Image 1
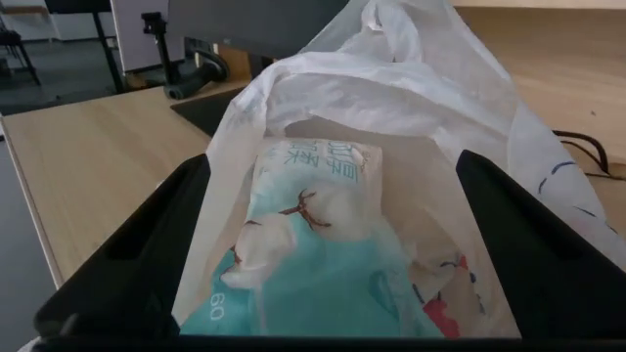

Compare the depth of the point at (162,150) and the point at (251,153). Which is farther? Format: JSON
{"value": "point at (162,150)"}
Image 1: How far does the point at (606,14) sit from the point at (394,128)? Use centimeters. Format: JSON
{"value_cm": 28.1}
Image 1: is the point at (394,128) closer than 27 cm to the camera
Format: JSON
{"value": true}
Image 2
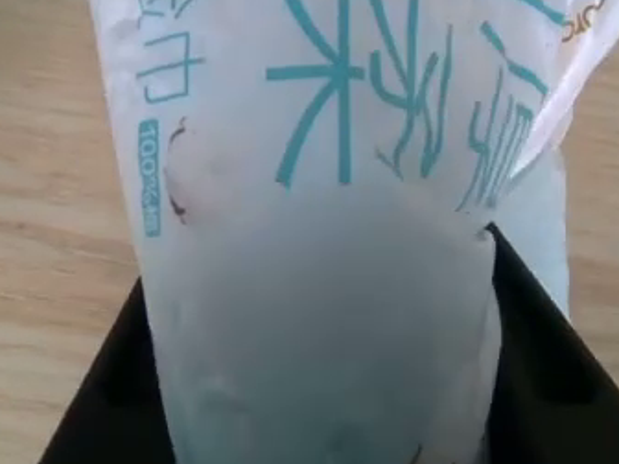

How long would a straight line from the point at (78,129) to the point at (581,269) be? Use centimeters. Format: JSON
{"value_cm": 12.5}
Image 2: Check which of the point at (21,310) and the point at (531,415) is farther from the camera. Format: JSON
{"value": "point at (21,310)"}
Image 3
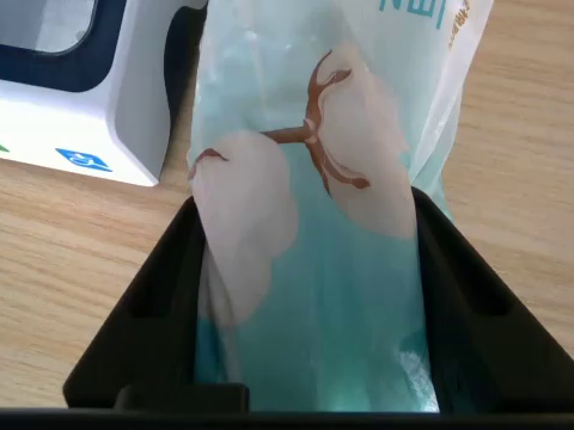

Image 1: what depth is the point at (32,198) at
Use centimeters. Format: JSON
{"value_cm": 30.8}
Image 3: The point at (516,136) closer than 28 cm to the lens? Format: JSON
{"value": true}
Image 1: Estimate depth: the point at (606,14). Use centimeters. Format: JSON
{"value_cm": 30.6}
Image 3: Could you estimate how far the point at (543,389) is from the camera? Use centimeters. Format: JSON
{"value_cm": 6.7}
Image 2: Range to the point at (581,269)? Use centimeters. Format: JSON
{"value_cm": 15.2}
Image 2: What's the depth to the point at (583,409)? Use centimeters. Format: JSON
{"value_cm": 7.7}
